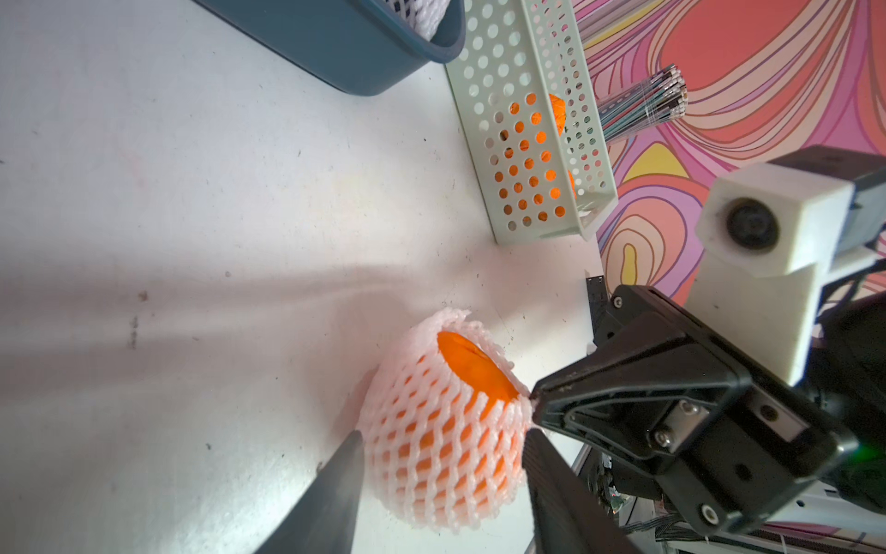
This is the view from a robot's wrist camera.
Input: Can you tell me the distance from the gripper's fingers to the dark blue bin at column 349, row 41?
A: 6.4 in
B: 9.1 in
Output: A
